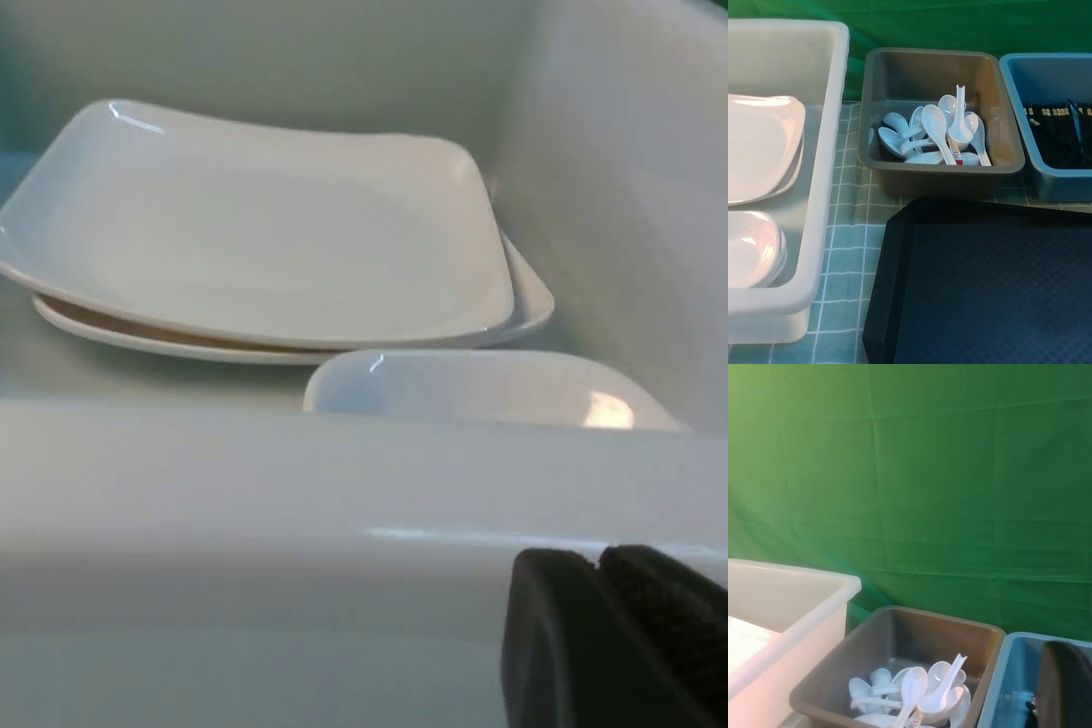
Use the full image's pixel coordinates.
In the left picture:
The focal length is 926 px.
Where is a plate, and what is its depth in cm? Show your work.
Location: (255, 232)
Edges: (1, 209), (537, 275)
Size in pixels = sqrt((537 - 1)^2 + (275 - 209)^2) = 540 px
Real size: about 25.1 cm
Depth = focal length * real size / size in pixels = 926 * 25.1 / 540 = 43.0 cm
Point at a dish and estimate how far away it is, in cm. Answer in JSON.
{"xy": [480, 389], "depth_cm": 32.6}
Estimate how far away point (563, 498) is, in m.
0.136
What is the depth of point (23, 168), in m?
0.571
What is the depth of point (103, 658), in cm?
14.2
